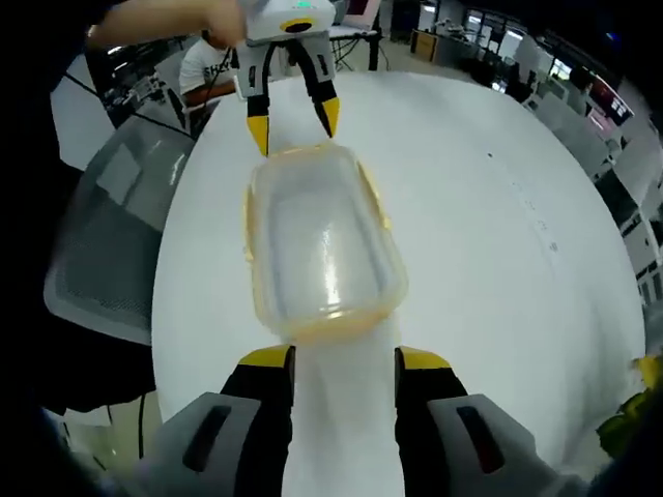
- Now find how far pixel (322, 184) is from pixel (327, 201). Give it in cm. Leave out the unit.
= 3.0
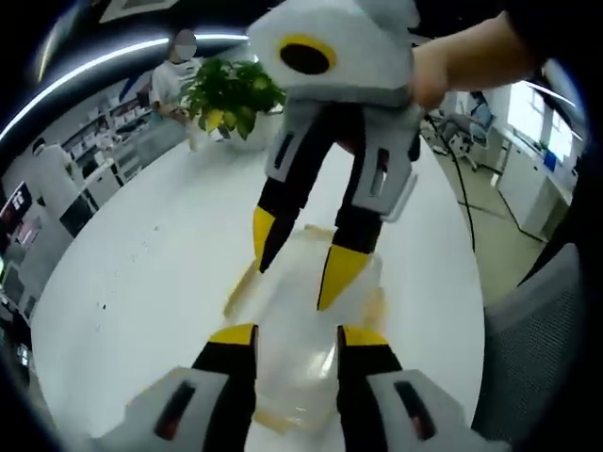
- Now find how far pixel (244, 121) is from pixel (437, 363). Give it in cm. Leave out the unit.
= 60.0
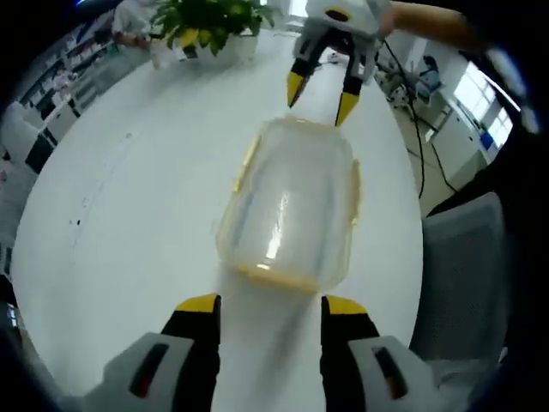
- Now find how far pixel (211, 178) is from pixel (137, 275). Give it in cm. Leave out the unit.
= 16.6
